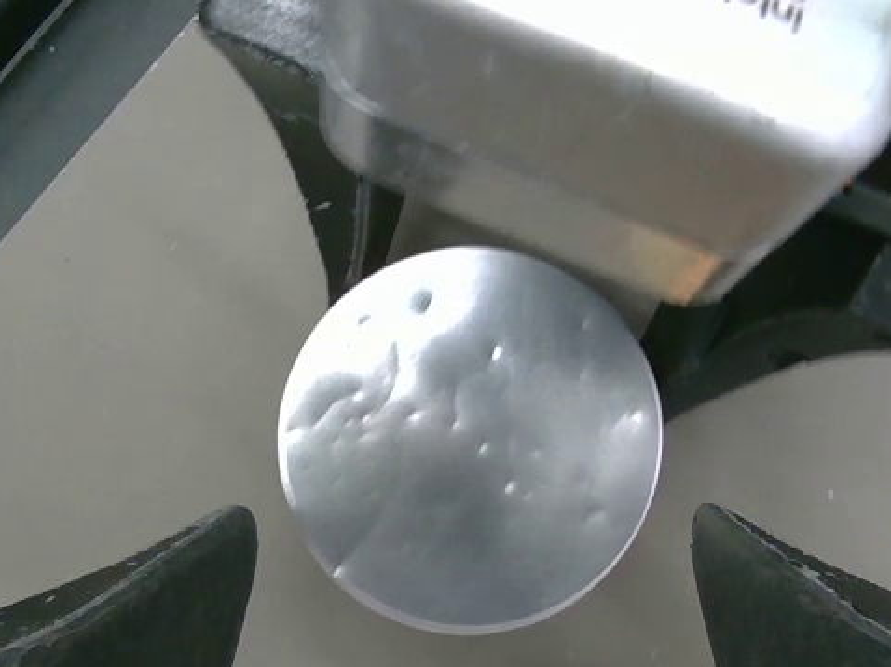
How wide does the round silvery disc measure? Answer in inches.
~3.1 inches.
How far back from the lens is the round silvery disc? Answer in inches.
~6.0 inches.
